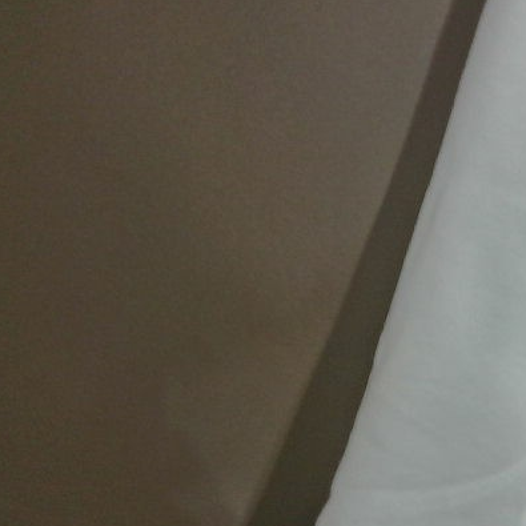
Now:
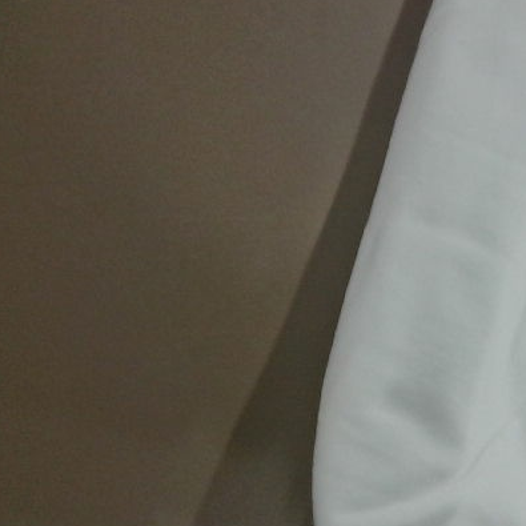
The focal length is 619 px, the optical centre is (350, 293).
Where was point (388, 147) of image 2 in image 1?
[453, 102]
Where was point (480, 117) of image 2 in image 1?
out of view
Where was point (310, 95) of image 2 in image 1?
[369, 44]
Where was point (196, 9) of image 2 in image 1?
out of view
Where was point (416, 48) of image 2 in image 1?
out of view
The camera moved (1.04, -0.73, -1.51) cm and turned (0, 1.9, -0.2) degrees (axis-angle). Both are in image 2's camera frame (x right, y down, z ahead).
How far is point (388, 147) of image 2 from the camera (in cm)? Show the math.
Match in image 1: (453, 102)
Lens distortion: small
Without the rotation = (453, 102) rotated by (0, -1.9, 0.2) degrees = (433, 103)
Parallax in x = 433 - 388 = 45 px
Pixels from centre = 433 - 350 = 83 px
Depth = (focal length · move right - pixels from centre · move ahead) / parallax = (619 · 1.04 - 83 · (-1.51)) / 45 = (643.76 - (-125.33)) / 45 = 769.09 / 45 = 17.1 cm
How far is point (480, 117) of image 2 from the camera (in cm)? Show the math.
Match in image 1: out of view, so can't triangulate
Estimated depth ≈ 17.6 cm
